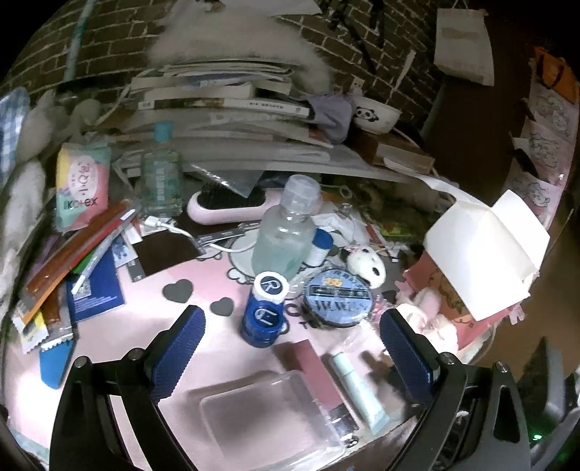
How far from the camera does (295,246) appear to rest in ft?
0.609

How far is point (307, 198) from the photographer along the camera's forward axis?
16.7 cm

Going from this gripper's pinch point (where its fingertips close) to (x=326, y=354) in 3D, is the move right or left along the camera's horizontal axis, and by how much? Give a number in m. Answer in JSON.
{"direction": "right", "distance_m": 0.032}

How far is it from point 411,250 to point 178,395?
396 millimetres

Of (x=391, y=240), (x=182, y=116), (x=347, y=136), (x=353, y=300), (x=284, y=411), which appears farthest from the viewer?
(x=347, y=136)

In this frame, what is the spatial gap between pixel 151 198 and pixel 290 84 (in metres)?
0.279

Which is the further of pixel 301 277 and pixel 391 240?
pixel 391 240

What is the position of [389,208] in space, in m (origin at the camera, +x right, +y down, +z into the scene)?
(0.206, -0.079, 0.423)

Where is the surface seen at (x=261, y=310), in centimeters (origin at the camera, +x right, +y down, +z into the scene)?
(-2.2, 4.8, 16.4)

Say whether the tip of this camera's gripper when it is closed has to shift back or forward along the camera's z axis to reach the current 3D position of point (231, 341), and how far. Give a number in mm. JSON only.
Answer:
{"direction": "forward", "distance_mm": 32}

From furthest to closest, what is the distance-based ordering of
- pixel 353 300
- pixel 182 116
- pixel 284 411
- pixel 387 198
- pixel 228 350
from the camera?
1. pixel 387 198
2. pixel 182 116
3. pixel 353 300
4. pixel 228 350
5. pixel 284 411

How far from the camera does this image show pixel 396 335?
85 mm

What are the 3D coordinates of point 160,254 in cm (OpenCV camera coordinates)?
(-13.0, 0.7, 19.8)

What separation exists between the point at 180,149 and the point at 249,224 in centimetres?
13.1

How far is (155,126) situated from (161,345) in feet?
0.670

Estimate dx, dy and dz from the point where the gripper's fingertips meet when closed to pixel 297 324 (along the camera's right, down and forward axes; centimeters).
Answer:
(0.8, 3.5, 6.3)

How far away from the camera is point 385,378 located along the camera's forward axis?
0.557 ft

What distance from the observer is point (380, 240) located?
1.117 feet

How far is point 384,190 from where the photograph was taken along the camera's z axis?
452 mm

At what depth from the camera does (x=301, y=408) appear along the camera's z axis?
13.5 centimetres

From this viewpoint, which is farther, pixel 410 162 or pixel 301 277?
pixel 410 162

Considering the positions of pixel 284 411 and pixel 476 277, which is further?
pixel 476 277

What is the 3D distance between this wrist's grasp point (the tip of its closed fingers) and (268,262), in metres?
0.071

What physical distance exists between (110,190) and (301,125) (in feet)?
0.952

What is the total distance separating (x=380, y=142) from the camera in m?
0.323

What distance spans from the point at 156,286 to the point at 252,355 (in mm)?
104

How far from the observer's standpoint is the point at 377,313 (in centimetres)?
22.9
